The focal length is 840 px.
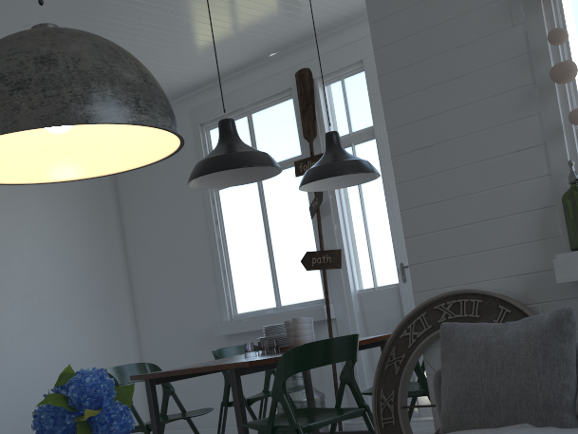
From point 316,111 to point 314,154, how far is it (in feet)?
1.29

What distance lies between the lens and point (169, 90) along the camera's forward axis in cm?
882

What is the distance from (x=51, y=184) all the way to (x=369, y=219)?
12.1 ft

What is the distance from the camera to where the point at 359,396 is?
476cm

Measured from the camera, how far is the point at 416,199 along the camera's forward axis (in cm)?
449

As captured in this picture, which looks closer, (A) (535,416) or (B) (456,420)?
(A) (535,416)

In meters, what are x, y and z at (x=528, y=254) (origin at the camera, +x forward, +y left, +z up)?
(4.08, -1.16, -0.18)

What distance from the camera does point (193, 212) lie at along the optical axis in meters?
9.00

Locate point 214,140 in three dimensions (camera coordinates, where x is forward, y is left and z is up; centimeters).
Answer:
(887, 77, 80)

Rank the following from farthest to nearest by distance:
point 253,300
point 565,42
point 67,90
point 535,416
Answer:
point 253,300 → point 565,42 → point 535,416 → point 67,90

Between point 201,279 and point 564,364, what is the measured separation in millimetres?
5945

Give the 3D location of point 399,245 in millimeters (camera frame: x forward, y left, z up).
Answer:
(7309, -954, -249)

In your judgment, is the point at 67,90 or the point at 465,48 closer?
the point at 67,90

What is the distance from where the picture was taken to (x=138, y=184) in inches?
377

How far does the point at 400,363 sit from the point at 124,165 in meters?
2.49

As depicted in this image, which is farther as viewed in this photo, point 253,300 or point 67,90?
point 253,300

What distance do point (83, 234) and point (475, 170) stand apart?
6.04 m

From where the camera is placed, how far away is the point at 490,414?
343 centimetres

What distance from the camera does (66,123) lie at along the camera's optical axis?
1.82 meters

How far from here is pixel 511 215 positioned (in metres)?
4.14

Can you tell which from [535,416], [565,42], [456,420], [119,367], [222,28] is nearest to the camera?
[535,416]

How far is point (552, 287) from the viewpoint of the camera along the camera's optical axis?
400 cm

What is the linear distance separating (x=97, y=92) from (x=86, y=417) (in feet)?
2.37
